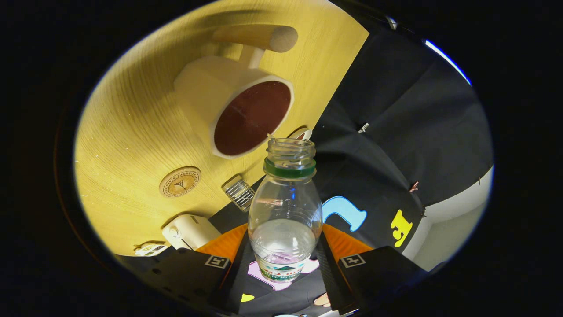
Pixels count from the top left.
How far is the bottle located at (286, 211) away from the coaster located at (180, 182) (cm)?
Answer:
26.6 cm
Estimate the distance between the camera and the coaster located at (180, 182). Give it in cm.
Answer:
24.1 cm
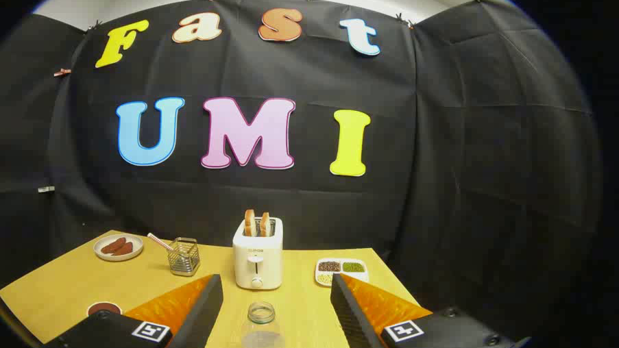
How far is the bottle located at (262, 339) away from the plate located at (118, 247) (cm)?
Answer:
70.5 cm
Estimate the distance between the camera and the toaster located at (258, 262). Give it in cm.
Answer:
46.0 cm
